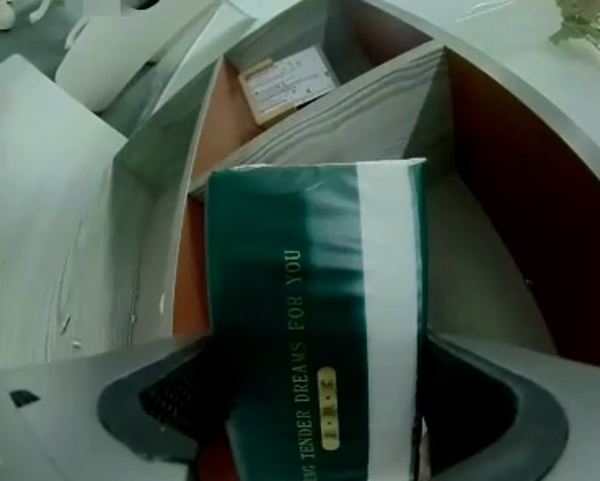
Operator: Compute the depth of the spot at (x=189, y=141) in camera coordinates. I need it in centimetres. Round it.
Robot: 47 centimeters.
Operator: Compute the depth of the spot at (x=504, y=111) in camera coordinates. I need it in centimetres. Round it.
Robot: 9 centimeters.
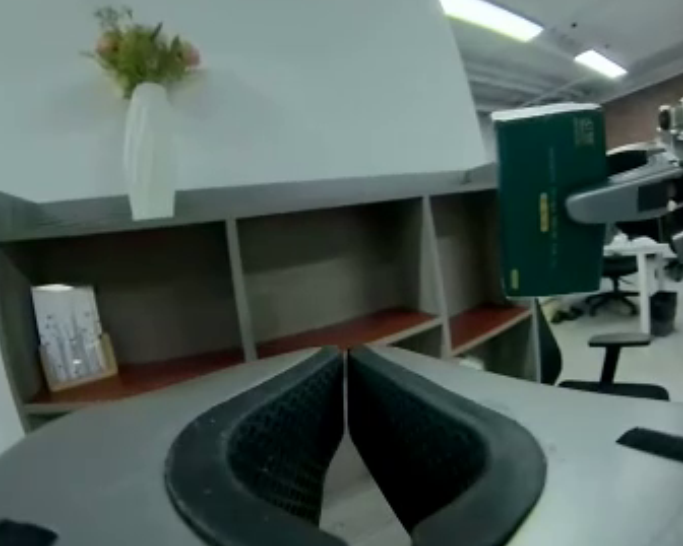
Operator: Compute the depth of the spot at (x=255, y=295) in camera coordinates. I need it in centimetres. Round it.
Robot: 52 centimeters.
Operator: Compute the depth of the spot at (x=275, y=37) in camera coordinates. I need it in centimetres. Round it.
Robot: 49 centimeters.
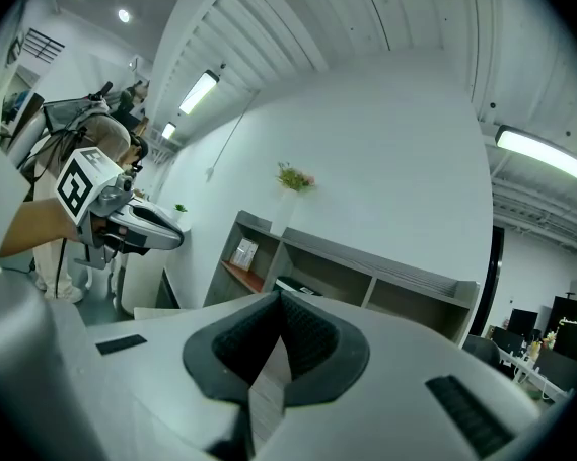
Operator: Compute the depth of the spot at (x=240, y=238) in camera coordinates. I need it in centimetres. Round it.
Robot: 77 centimeters.
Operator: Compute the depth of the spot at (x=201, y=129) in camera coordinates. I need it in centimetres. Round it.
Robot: 267 centimeters.
